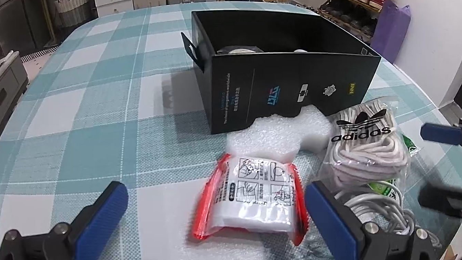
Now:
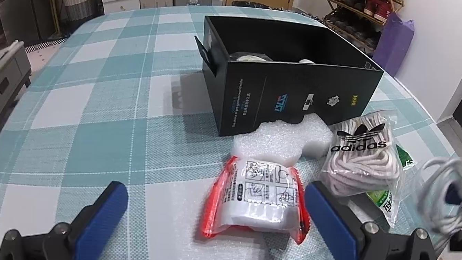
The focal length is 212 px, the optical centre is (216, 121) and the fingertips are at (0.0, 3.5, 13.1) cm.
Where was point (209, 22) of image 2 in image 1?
[195, 17]
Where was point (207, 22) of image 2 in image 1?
[194, 17]
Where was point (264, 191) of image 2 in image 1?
[258, 190]
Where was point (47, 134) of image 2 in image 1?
[40, 142]
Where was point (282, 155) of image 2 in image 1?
[278, 151]
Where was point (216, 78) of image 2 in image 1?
[204, 74]
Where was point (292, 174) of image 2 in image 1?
[289, 170]
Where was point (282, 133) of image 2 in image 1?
[277, 128]
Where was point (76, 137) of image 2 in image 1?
[68, 143]
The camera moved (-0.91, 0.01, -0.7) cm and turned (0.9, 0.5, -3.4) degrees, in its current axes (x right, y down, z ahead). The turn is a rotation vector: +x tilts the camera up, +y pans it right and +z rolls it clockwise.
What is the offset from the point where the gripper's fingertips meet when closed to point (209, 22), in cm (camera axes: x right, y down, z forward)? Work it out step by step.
Same point in image 1: (195, 17)
Lens distortion: significant, but it mostly cancels in the depth
With the camera's turn undone = (195, 17) rotated by (-0.9, -0.5, 3.4) degrees = (199, 20)
Shift in x = 199 - 209 = -10 px
Pixels from centre = 199 - 216 = -17 px
Depth = (focal length * move right - pixels from centre * move ahead) / shift = (212 * (-0.91) - (-17) * (-0.7)) / (-10) = (-192.92 - 11.9) / (-10) = -204.82 / (-10) = 20.5 cm
Right of the camera: about -0.8 cm
Down from the camera: about -10.4 cm
From the fingertips = (right, down, depth) - fingertips = (-0.8, -10.4, 20.5) - (0.0, 3.5, 13.1) = (-0.8, -13.9, 7.4) cm
Would the fingertips close on that exact spot? no
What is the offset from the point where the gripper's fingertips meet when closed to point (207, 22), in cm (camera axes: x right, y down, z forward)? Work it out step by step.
Same point in image 1: (194, 17)
Lens distortion: too large to triangulate
Depth: about 20.2 cm
Right of the camera: about -0.9 cm
Down from the camera: about -10.3 cm
From the fingertips = (right, down, depth) - fingertips = (-0.9, -10.3, 20.2) - (0.0, 3.5, 13.1) = (-0.9, -13.8, 7.1) cm
Would the fingertips close on that exact spot? no
